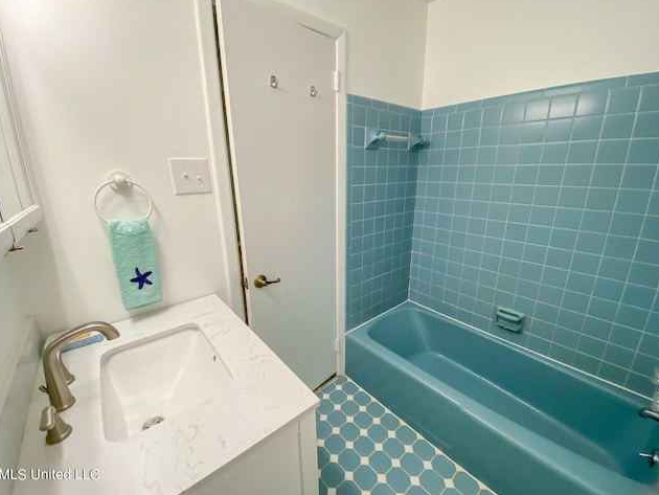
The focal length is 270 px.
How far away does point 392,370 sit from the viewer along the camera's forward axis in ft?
4.96

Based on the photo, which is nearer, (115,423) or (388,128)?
(115,423)

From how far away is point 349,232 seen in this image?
5.33ft

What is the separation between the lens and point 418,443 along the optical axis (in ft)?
4.61

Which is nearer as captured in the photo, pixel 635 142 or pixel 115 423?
pixel 115 423

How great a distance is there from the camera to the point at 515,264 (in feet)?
5.18

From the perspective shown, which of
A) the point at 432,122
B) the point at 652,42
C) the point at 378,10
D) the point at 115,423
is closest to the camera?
the point at 115,423

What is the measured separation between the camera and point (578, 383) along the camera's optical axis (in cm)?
141

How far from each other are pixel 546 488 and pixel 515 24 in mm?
2078

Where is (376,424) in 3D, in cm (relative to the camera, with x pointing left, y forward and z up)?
(-26, 151, -99)

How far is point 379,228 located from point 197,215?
43.2 inches

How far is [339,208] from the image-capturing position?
5.05 feet

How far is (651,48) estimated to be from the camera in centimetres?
108

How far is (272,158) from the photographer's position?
1.21 m

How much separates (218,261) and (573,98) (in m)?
1.82

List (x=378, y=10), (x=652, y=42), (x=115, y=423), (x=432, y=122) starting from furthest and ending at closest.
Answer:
(x=432, y=122) > (x=378, y=10) > (x=652, y=42) > (x=115, y=423)

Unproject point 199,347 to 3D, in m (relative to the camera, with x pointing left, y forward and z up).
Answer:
(0.45, 0.95, -0.35)

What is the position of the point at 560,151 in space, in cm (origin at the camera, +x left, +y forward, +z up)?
(-115, 134, 48)

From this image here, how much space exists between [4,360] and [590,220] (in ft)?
7.00

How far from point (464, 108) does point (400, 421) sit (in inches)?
73.9

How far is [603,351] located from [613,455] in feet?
1.56

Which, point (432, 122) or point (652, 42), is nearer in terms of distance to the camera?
point (652, 42)

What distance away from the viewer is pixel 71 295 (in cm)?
91
